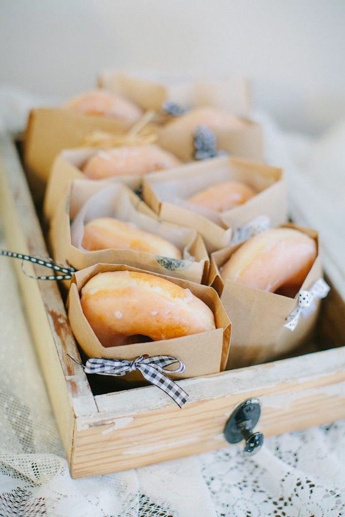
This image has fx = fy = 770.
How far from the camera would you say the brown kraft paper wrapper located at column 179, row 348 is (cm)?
49.5
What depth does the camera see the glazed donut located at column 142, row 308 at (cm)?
50.5
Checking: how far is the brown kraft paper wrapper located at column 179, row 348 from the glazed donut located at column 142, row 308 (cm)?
3.6
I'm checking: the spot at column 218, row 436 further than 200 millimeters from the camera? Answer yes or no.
yes
